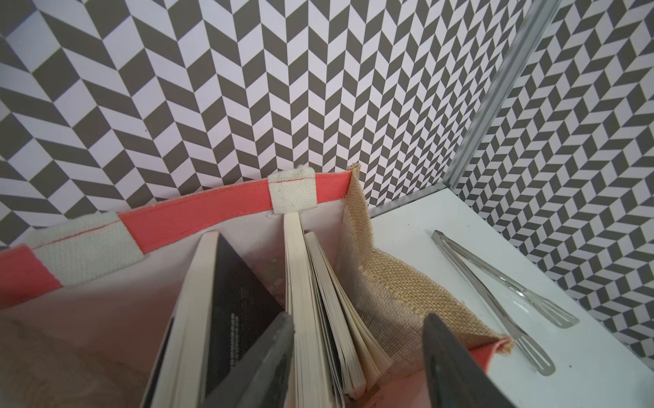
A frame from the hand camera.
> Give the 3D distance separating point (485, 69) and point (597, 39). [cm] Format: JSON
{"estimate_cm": 15}
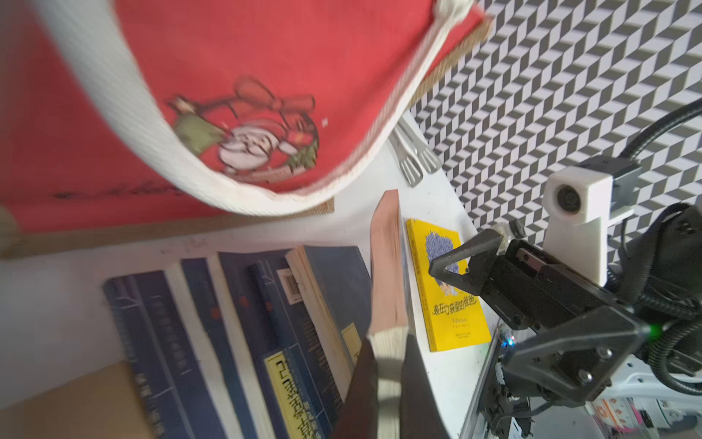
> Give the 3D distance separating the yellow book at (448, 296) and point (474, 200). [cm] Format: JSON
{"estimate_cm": 34}
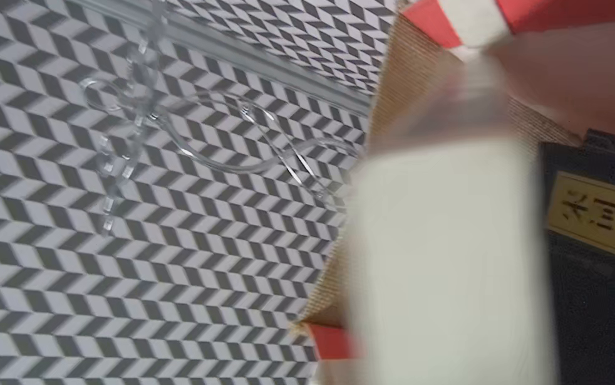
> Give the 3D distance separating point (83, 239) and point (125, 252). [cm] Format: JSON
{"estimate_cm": 5}
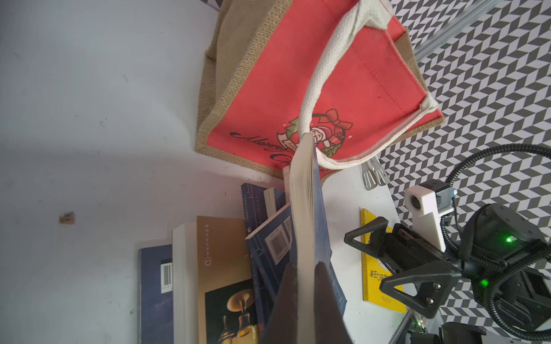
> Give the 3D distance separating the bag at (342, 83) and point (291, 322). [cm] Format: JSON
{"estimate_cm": 20}
